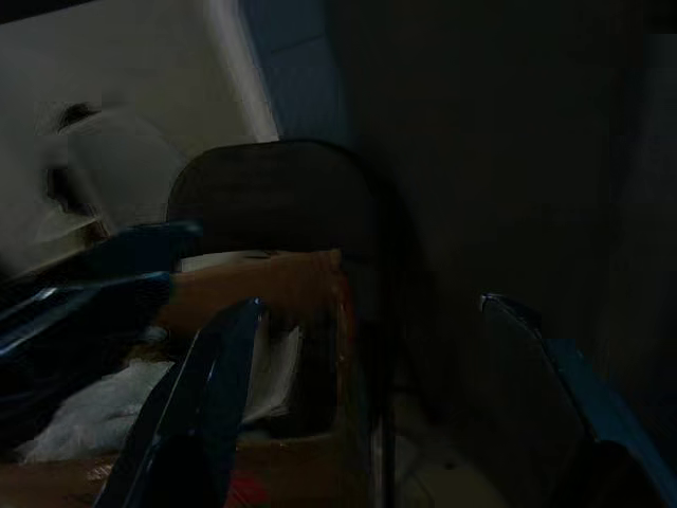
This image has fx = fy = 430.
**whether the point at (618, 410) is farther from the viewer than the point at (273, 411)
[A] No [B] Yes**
A

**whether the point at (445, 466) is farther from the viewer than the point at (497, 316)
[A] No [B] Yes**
B

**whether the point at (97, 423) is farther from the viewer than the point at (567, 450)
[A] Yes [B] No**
A

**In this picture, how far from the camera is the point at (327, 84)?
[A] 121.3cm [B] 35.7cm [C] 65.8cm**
C

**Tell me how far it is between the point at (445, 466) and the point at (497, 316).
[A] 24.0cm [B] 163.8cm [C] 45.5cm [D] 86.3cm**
D

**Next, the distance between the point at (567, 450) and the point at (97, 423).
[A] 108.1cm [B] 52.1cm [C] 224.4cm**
B

